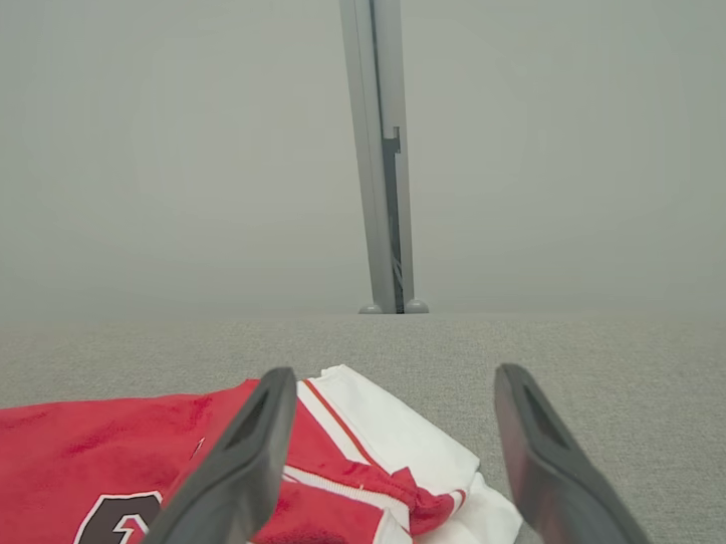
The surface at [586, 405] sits 320 mm from the camera.
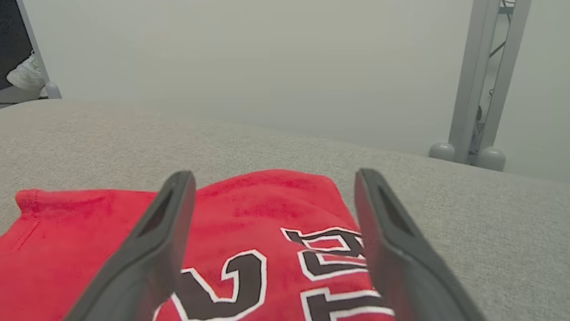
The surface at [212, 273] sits 194 mm from the camera.
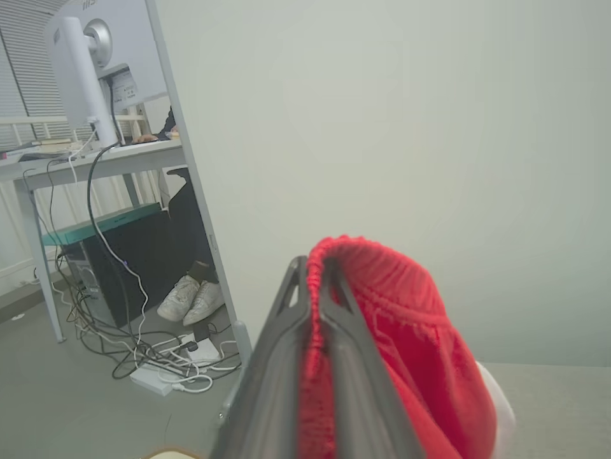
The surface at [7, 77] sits 2109 mm from the camera.
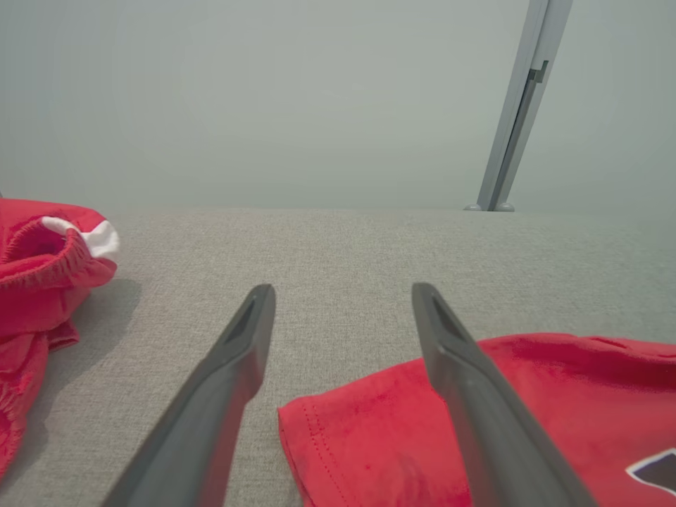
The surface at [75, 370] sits 209 mm from the camera.
